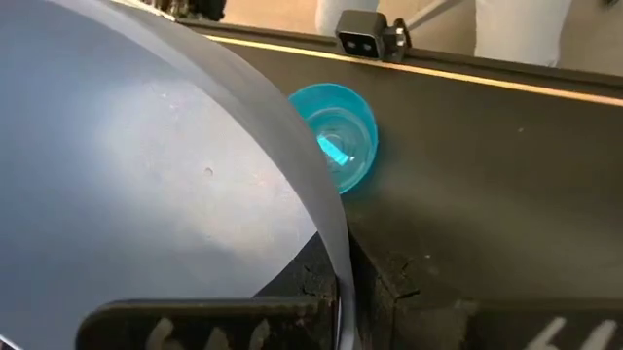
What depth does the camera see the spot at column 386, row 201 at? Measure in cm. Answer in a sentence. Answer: The range from the camera to the spot at column 386, row 201 is 32.7 cm.
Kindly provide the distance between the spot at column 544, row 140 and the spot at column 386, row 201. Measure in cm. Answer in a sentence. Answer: As the crow flies, the spot at column 544, row 140 to the spot at column 386, row 201 is 15.3 cm.
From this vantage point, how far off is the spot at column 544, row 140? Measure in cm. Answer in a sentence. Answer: In camera coordinates, the spot at column 544, row 140 has a depth of 28.4 cm.
